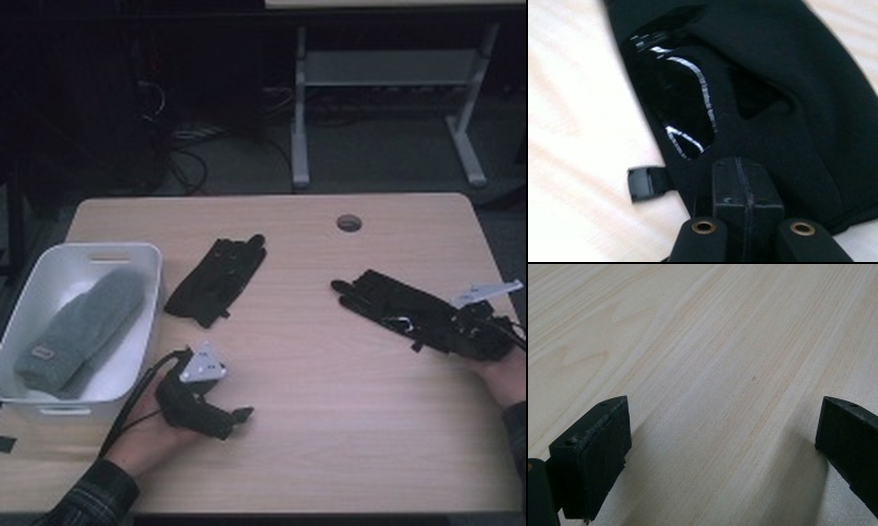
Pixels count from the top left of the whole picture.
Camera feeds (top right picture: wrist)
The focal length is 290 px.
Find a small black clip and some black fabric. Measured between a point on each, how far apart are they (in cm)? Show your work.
Small black clip: pixel (645, 181), depth ≈ 12.0 cm
Black fabric: pixel (798, 100), depth ≈ 11.6 cm
Difference in the image plane ≈ 7.0 cm
Depth difference = 12.0 − 11.6 = 0.4 cm
Distance = √(difference in the image plane² + depth difference²) = √(7.0² + 0.4²) = 7.0 cm
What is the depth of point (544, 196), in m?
0.120
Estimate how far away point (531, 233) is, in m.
0.115
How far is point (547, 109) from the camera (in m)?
0.134
